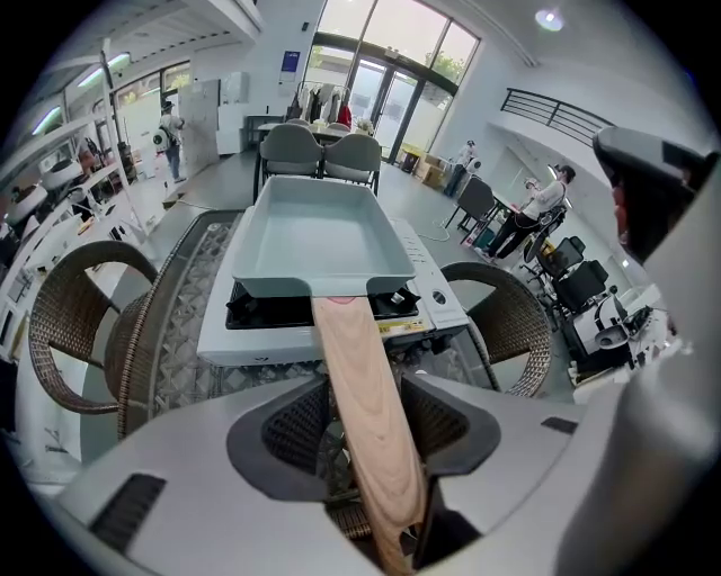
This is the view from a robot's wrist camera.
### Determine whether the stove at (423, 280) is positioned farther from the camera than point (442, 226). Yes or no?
no

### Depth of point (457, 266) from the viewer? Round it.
around 25 inches

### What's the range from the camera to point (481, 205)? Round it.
around 64 inches

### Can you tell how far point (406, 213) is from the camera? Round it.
around 86 inches

